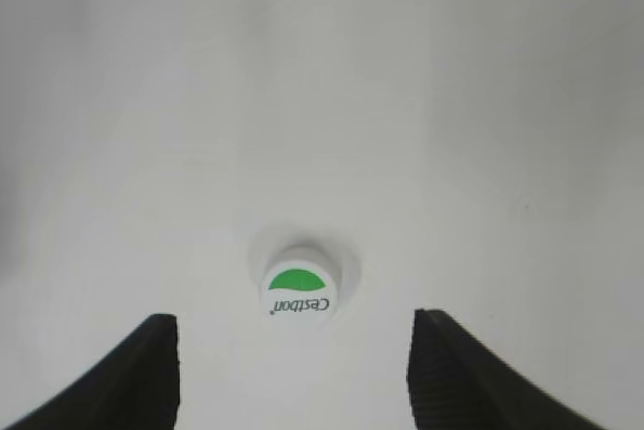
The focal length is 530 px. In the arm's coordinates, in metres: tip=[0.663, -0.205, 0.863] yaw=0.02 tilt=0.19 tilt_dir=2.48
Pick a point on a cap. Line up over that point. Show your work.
Cap: at (300, 290)
Spot straight below the gripper: (318, 258)
Offset right in the image ~ -0.006 m
Offset up in the image ~ -0.011 m
Image right, in the arm's axes = (cos(yaw), sin(yaw)) = (cos(0.02), sin(0.02)) = (1.000, 0.020)
Image up, in the arm's axes = (-sin(yaw), cos(yaw)) = (-0.020, 1.000)
Move = offset right * image right + offset up * image up = -0.006 * (1.000, 0.020) + (-0.011) * (-0.020, 1.000) = (-0.006, -0.011) m
Target = tip + move = (0.663, -0.205) + (-0.006, -0.011) = (0.657, -0.216) m
Distance to move = sqrt((-0.006)**2 + (-0.011)**2) = 0.013 m
Lined up already (within 0.02 m)? 0.013 < 0.02, so yes
